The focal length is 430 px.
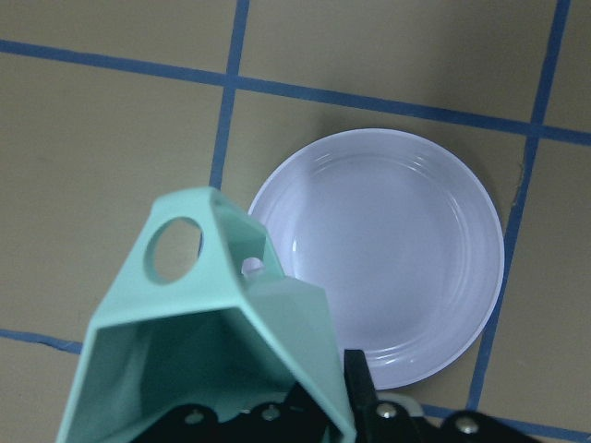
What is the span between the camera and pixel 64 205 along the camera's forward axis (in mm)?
357

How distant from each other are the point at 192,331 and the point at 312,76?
0.221m

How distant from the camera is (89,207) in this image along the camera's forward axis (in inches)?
13.99

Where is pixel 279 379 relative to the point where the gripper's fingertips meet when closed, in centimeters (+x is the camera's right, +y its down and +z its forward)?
(-2.2, 1.9, 5.0)

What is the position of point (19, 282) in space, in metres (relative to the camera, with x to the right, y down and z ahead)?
(-0.239, 0.051, 0.367)

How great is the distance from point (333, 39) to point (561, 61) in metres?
0.172

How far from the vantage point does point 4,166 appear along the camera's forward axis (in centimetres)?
35.6

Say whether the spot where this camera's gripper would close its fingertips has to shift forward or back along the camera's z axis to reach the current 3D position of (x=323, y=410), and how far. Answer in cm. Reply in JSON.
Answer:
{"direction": "back", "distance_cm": 4.3}

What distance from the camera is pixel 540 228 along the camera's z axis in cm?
33.5

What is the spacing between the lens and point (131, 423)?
14.7 cm

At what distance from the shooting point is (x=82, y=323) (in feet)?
1.207

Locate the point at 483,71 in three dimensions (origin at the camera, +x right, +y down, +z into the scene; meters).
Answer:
(0.140, -0.115, 0.324)

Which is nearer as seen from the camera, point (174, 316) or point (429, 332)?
point (174, 316)

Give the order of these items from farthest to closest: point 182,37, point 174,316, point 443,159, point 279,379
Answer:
point 182,37 > point 443,159 > point 279,379 > point 174,316

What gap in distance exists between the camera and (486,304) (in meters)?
0.323

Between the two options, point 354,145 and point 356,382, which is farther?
point 354,145

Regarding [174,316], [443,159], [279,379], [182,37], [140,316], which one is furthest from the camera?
[182,37]

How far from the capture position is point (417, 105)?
1.081 feet

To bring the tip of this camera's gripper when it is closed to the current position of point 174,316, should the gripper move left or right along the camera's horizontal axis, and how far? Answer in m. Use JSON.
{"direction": "left", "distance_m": 0.063}

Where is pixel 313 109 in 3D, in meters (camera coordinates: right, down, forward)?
(0.012, -0.089, 0.334)

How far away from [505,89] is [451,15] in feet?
0.229

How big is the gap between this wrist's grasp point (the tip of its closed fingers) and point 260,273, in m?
0.109

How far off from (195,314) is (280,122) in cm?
18.9

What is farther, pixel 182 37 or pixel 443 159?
pixel 182 37

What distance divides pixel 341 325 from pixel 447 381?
0.101m

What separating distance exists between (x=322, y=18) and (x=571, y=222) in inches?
9.80

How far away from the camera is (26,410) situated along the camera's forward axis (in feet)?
1.247
